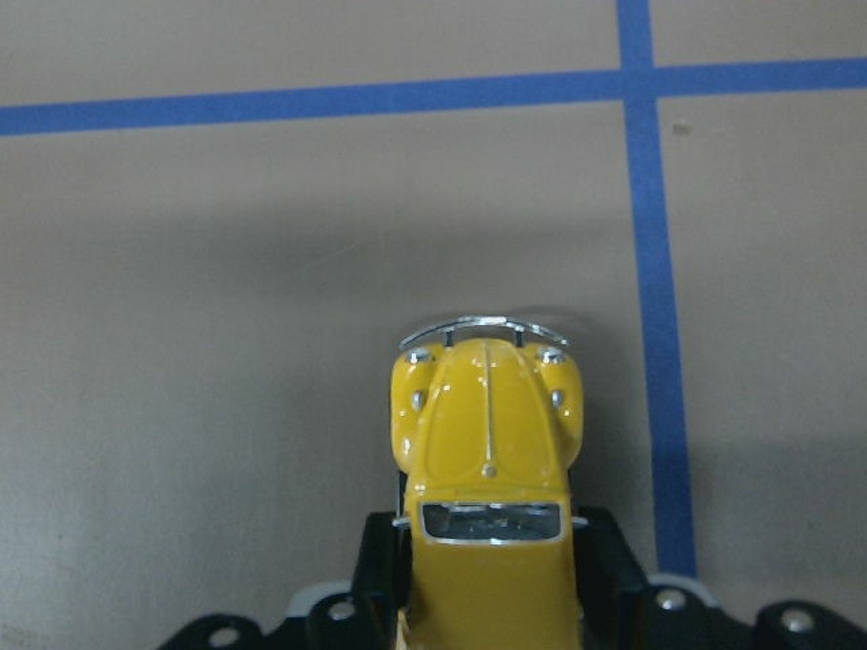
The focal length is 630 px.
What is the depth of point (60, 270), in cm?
19.7
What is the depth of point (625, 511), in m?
0.177
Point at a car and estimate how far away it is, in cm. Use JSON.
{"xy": [485, 406], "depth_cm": 14.8}
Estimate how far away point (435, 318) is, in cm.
18.8
